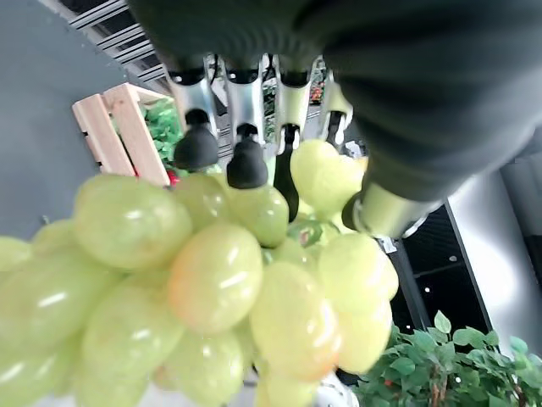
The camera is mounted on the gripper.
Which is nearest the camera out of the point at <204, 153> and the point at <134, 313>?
point at <134, 313>

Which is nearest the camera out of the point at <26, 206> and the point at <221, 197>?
point at <221, 197>

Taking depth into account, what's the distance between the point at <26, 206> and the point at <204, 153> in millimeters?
463

